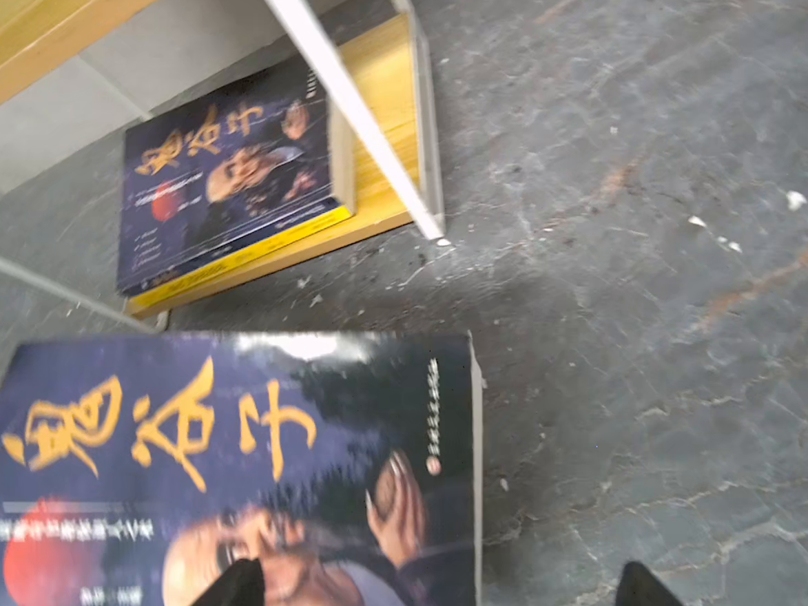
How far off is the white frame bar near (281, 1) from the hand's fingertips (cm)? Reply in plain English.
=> That's about 20.3cm.
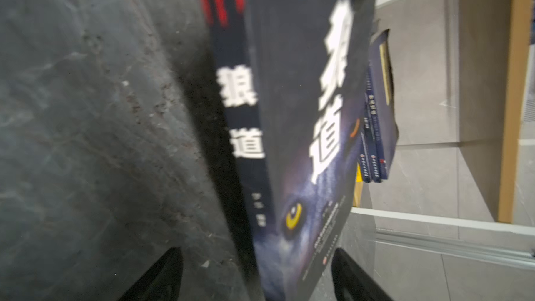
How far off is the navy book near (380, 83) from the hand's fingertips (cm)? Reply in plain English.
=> That's about 27.8cm.
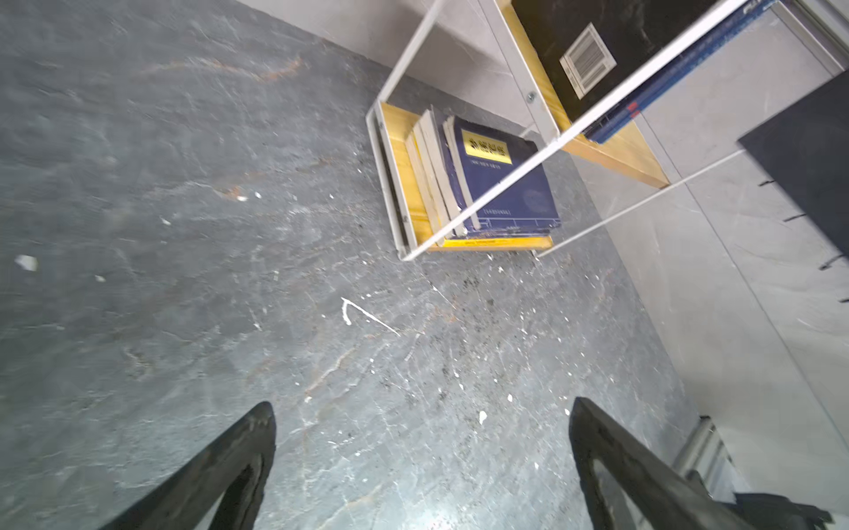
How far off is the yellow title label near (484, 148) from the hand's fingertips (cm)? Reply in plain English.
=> That's about 32.5cm.
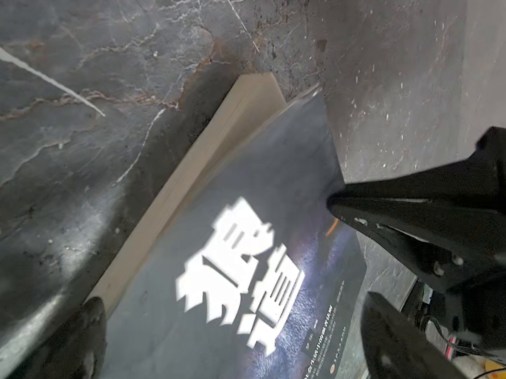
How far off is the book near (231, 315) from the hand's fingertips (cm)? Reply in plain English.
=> That's about 4.8cm.
